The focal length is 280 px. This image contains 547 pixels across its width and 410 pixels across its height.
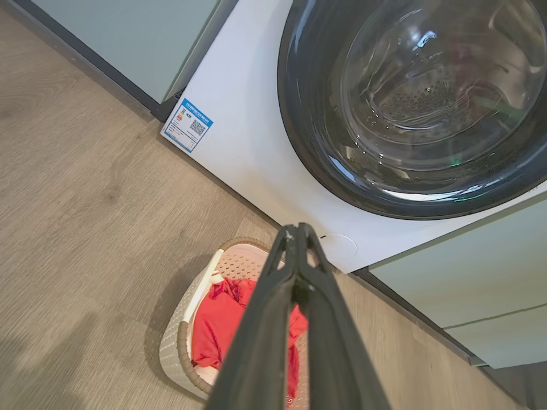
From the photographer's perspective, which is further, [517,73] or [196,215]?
[196,215]

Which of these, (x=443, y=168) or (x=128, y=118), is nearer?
(x=443, y=168)

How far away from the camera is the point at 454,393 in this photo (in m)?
0.905

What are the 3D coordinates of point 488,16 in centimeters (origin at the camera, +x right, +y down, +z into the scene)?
(28.7, -25.5, 32.9)

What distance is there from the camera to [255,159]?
0.595 metres

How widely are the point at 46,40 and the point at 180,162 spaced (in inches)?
14.32

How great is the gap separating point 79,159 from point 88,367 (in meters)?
0.345

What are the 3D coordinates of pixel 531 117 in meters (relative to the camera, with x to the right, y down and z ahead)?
(0.393, -0.134, 0.374)

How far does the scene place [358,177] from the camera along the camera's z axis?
20.22 inches

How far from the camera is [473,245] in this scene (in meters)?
0.607

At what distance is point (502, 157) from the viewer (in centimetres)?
42.0

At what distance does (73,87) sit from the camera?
587 millimetres

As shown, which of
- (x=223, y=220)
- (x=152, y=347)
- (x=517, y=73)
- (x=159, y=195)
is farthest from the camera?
(x=223, y=220)

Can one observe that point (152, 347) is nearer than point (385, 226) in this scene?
Yes

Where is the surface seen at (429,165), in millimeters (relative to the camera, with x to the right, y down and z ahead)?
(285, -71, 483)

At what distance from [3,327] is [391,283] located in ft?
2.640

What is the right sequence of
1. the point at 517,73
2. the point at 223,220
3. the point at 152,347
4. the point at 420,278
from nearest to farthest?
the point at 517,73 < the point at 152,347 < the point at 223,220 < the point at 420,278

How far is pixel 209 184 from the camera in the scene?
68.1cm

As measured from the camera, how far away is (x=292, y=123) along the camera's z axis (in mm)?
476

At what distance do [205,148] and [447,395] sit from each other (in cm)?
108.8

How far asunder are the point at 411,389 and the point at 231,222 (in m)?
0.718

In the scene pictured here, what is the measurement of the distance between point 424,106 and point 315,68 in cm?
19.5

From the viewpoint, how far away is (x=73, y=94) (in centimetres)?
58.2
